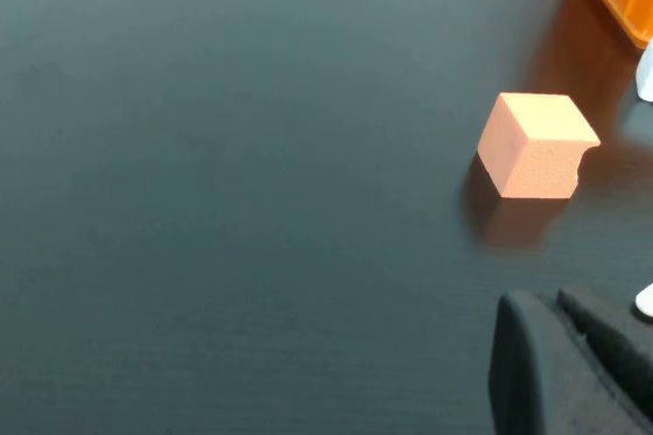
<question>Width across the orange cube, please. Measure in cm. Digits only.</question>
<answer>5.3</answer>
<question>Quick one: depth of the orange cube (cm)? Digits only.</question>
<answer>32.2</answer>
